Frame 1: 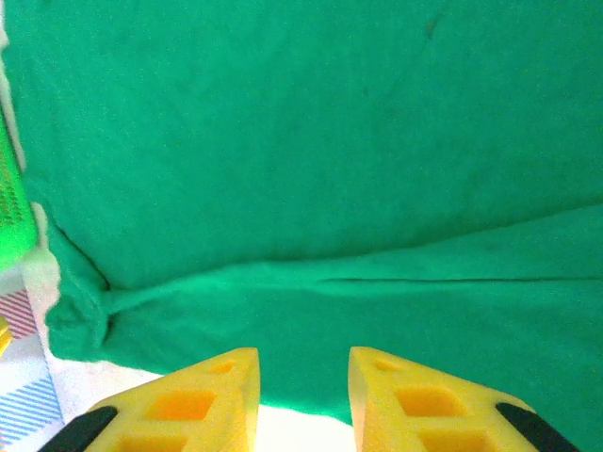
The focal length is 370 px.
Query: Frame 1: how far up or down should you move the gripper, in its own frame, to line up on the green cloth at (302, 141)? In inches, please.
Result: up: 1.2 inches
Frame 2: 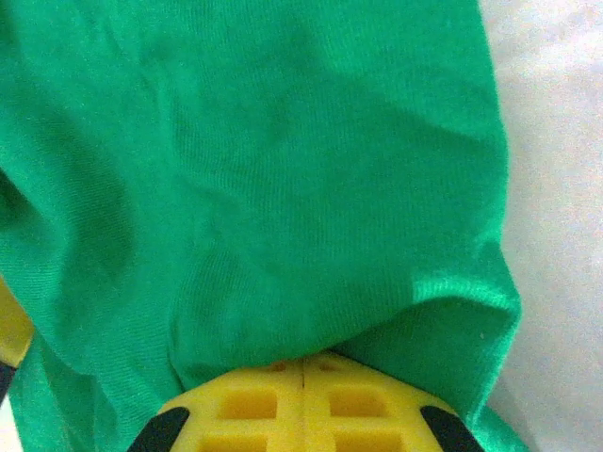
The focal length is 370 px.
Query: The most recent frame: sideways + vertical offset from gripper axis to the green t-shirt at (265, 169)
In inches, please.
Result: left: 0.3 inches; up: 1.9 inches
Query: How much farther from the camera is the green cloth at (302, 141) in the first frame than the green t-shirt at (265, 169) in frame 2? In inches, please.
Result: 4.1 inches
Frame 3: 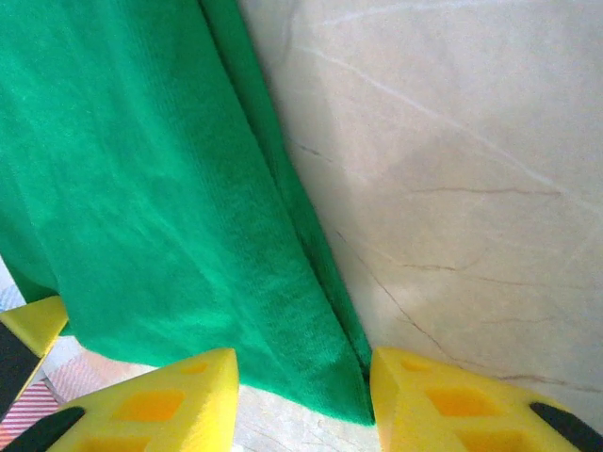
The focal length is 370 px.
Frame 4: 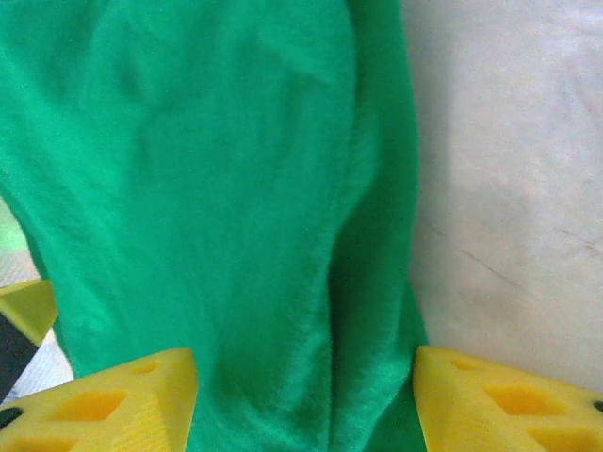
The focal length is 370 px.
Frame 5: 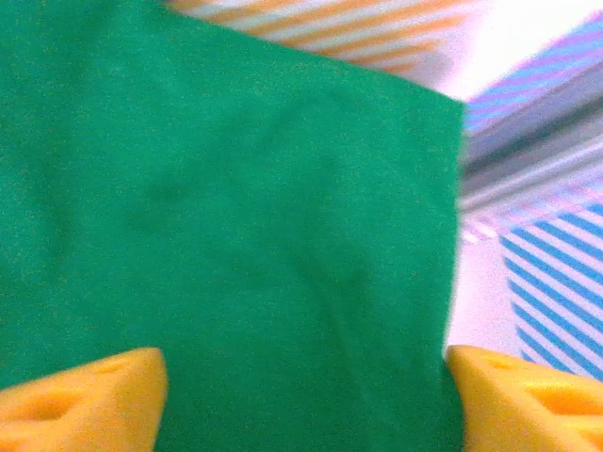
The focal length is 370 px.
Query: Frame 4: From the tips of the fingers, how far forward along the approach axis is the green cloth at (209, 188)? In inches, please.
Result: 1.9 inches
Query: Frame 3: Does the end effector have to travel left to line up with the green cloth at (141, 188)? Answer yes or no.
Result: yes
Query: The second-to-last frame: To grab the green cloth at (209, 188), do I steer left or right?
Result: left
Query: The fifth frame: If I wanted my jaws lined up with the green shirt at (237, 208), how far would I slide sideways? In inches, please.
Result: left: 0.7 inches
